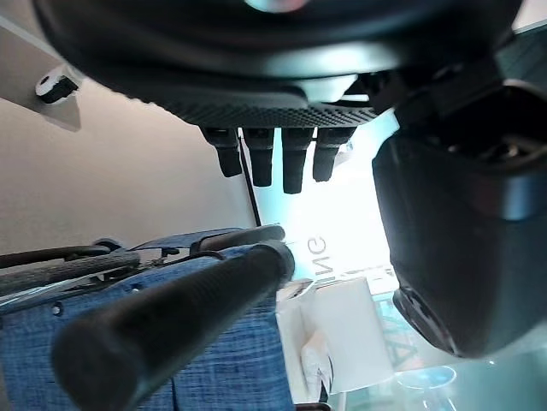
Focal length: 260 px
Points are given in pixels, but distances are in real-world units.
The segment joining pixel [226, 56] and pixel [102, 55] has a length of 2 cm.
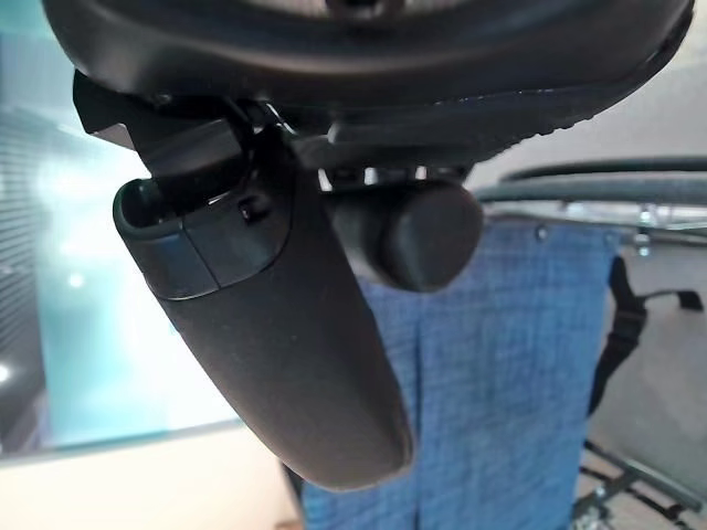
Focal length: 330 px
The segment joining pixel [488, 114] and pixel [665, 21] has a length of 3 cm.
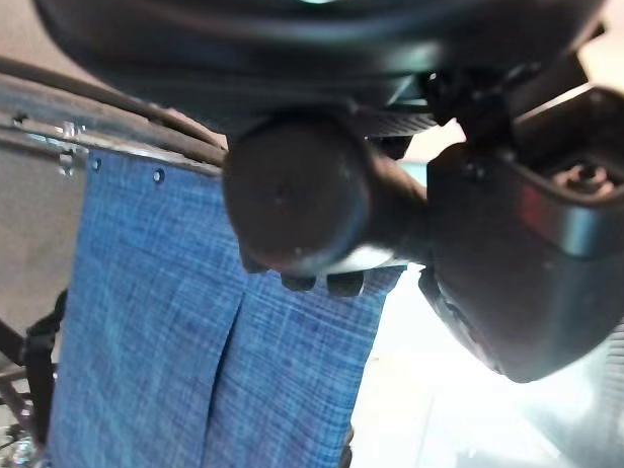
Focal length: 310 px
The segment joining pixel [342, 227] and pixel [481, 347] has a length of 5 cm.
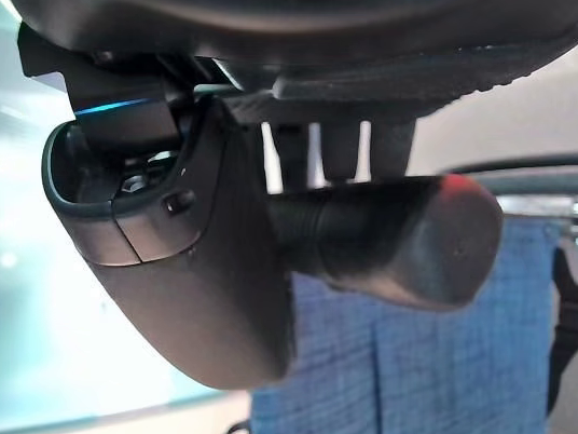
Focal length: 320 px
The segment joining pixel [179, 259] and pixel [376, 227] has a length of 4 cm.
